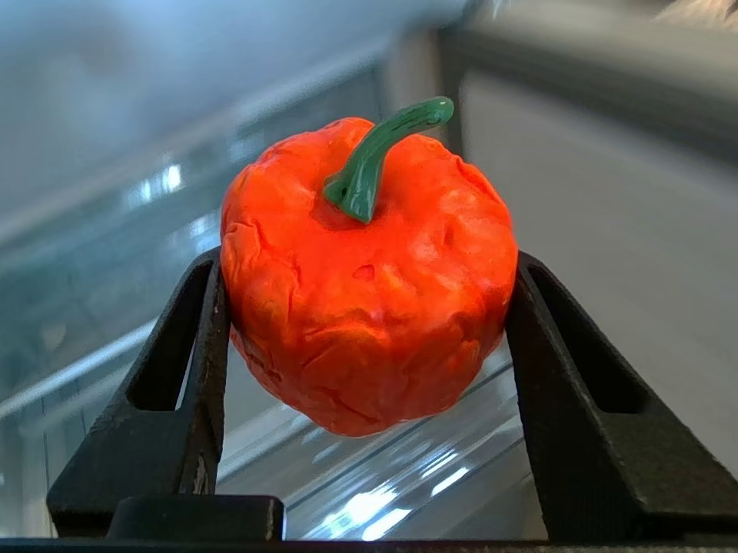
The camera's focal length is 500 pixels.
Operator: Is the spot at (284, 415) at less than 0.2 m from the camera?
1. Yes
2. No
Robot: 2
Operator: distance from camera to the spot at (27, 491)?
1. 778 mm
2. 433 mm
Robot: 2
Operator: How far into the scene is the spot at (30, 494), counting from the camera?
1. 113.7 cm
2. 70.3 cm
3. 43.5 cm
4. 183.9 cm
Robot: 3
